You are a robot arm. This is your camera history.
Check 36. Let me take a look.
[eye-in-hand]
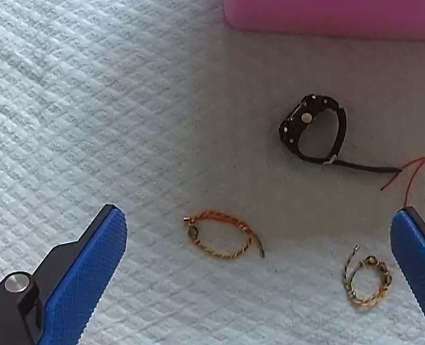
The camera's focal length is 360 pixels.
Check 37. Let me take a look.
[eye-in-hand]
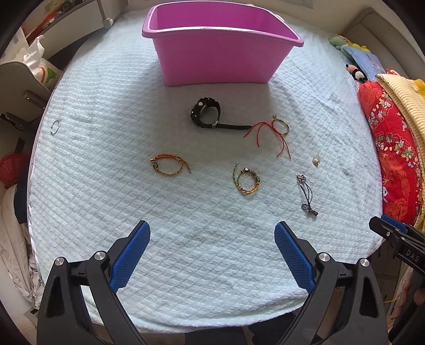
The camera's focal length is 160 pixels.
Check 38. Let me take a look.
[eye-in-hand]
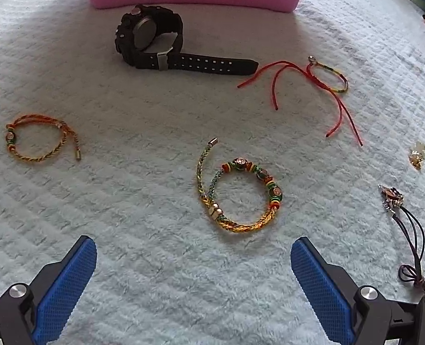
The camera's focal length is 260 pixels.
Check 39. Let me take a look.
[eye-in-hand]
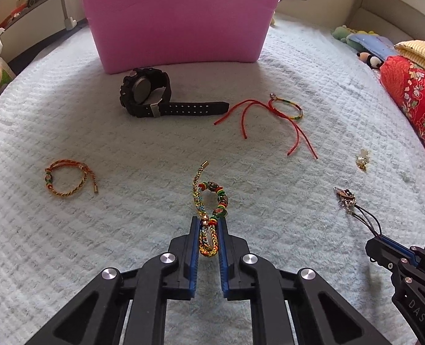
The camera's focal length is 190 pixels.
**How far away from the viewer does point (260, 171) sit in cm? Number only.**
17.8

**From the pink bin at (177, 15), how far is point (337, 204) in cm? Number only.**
33.0

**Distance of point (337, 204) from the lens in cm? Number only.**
16.4

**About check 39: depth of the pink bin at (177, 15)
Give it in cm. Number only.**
21.0

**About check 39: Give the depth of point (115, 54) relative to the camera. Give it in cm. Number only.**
24.3

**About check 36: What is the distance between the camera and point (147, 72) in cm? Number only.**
37.9

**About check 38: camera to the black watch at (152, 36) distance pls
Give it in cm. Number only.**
23.0

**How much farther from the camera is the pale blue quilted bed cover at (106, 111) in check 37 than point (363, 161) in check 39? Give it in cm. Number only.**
13.9

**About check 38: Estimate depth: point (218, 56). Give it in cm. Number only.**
23.5

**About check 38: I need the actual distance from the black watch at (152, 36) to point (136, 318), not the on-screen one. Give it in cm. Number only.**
24.8

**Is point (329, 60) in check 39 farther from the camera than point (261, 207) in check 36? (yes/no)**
Yes.

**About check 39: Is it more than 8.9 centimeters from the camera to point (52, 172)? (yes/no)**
Yes.

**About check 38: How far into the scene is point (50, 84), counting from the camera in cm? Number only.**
19.7

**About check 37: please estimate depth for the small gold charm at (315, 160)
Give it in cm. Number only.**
36.0

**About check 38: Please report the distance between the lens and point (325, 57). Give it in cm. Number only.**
26.4

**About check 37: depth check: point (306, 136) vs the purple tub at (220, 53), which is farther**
point (306, 136)

